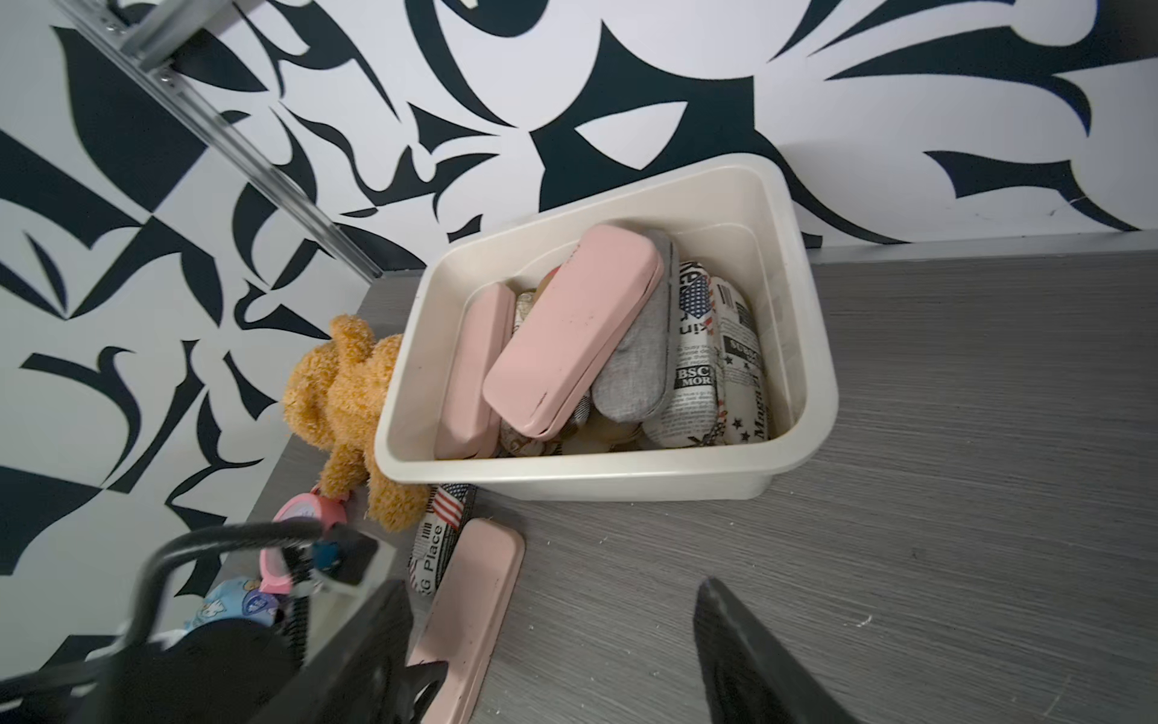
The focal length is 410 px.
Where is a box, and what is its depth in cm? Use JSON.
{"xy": [721, 204], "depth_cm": 33.2}
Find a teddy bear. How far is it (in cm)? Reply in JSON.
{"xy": [339, 381], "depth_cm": 53.1}
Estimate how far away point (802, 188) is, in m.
0.42
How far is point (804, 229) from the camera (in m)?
0.45
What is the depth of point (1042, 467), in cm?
29.2
